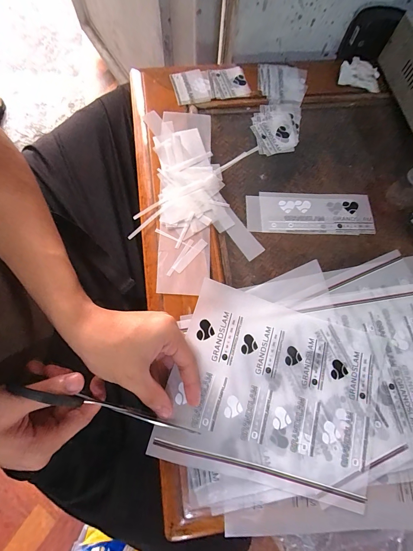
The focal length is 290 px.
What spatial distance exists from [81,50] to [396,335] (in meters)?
1.646

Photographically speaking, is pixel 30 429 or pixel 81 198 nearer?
pixel 30 429

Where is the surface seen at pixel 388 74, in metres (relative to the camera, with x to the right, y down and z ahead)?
(0.281, -0.310, 0.440)

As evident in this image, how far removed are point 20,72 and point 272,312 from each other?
1545 millimetres

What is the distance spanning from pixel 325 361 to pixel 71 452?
0.316 meters

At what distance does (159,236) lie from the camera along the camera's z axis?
384 millimetres

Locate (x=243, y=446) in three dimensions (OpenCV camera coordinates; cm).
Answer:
(3.9, 18.4, 30.7)

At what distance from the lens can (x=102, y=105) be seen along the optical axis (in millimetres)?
479

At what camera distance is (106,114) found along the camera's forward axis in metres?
0.476

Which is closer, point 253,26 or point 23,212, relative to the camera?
point 23,212

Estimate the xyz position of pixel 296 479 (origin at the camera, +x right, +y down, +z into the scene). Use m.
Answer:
(0.096, 0.216, 0.302)

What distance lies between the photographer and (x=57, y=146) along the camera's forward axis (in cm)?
43.9

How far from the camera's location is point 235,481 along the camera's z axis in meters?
0.299

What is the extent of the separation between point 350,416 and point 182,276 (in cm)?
25.5

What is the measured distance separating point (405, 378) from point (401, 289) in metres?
0.110

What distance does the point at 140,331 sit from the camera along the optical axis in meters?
0.267

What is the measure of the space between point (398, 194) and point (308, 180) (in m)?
0.138

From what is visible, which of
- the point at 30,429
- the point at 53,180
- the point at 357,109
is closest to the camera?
the point at 30,429

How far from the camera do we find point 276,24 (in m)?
0.452

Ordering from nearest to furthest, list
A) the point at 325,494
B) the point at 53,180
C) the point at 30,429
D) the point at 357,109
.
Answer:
the point at 30,429
the point at 325,494
the point at 53,180
the point at 357,109

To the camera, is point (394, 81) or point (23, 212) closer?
point (23, 212)

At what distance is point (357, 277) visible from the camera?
37.5 cm

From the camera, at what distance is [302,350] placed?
0.345 metres
